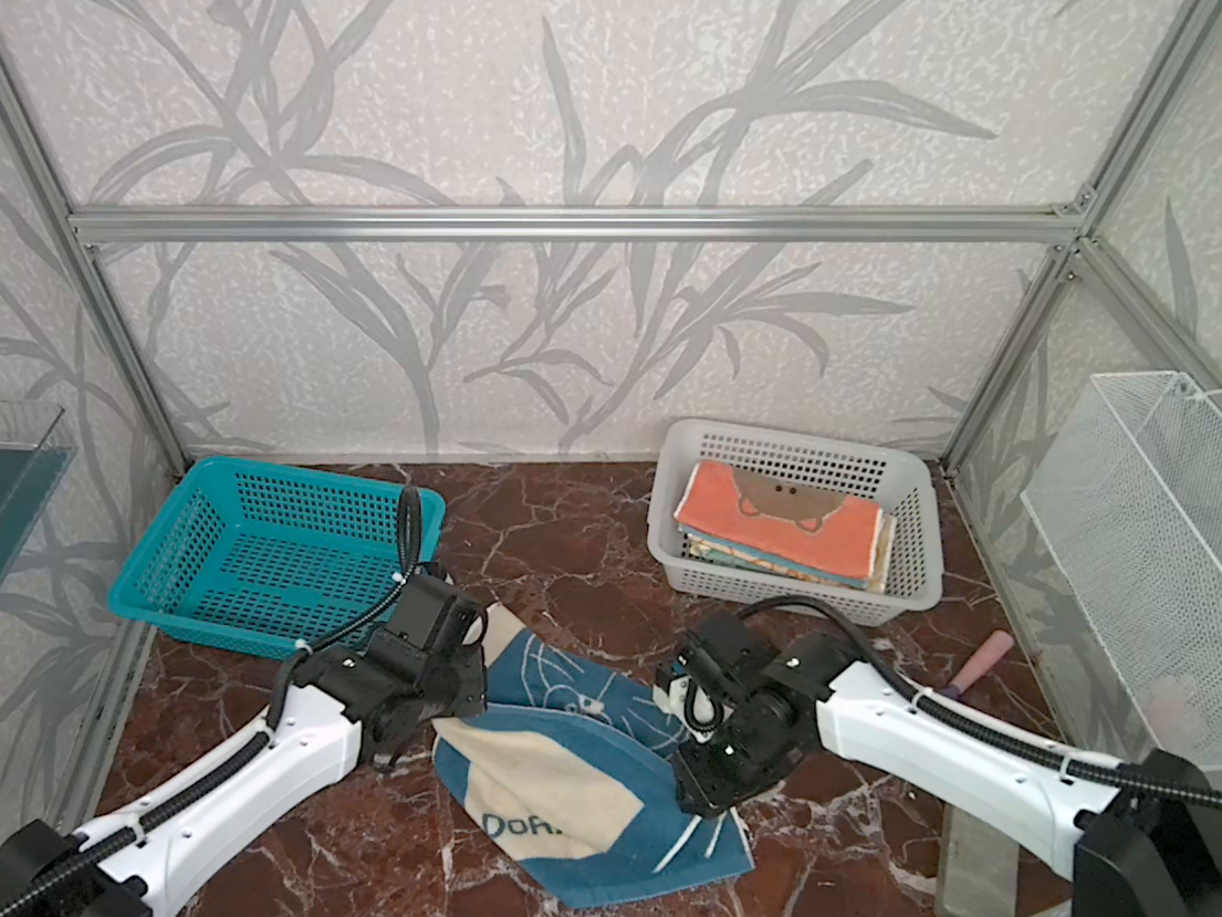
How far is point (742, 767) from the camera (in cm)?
72.0
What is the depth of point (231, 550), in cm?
114.0
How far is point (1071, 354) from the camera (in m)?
1.041
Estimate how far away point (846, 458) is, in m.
1.130
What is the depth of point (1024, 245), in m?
1.019
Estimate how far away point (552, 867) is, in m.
0.852
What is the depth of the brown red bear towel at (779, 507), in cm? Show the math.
Edges: (677, 474), (881, 540)
True span ≈ 27.9 cm
Apparent span = √((881 − 677)² + (540 − 474)²) = 214 px
Focal length ≈ 810 px
Distance = focal length × true span ÷ apparent span = 810 × 27.9 ÷ 214 = 105.6 cm
